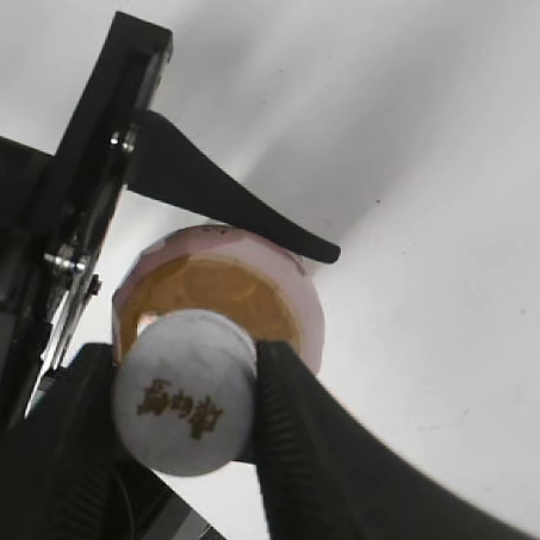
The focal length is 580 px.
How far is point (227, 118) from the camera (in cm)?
32.3
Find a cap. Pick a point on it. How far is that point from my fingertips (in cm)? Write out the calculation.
Where the fingertips would meet: pixel (186, 386), depth ~ 12.1 cm
Cap: pixel (184, 409), depth ~ 10.9 cm
Ahead = object depth - fingertip depth = 10.9 - 12.1 = -1.2 cm
Right of the fingertips ~ 0.0 cm
Down from the fingertips ~ 0.2 cm
Total distance = sqrt(ahead**2 + right**2 + down**2) = sqrt((-1.2)**2 + 0.0**2 + 0.2**2) = 1.2 cm
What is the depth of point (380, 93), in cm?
30.6
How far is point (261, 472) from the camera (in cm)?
11.0
